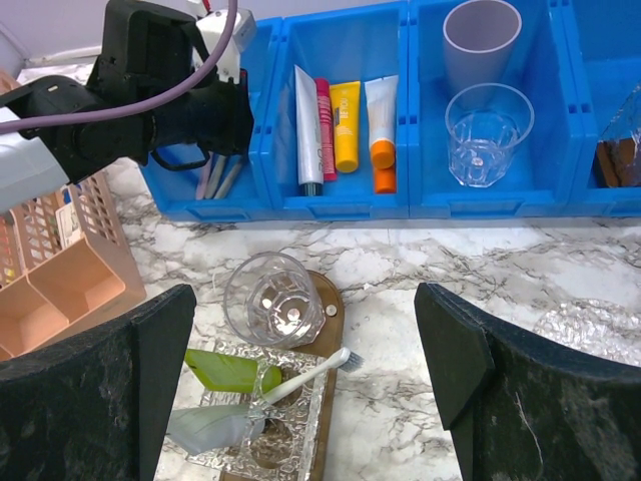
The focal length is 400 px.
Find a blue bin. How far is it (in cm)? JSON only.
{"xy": [355, 44], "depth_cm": 49.8}
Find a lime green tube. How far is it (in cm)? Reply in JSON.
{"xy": [223, 373], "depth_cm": 29.6}
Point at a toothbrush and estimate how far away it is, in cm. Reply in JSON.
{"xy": [346, 360], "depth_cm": 26.3}
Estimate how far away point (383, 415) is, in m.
0.396
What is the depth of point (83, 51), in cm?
75.4
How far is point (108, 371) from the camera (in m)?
0.087
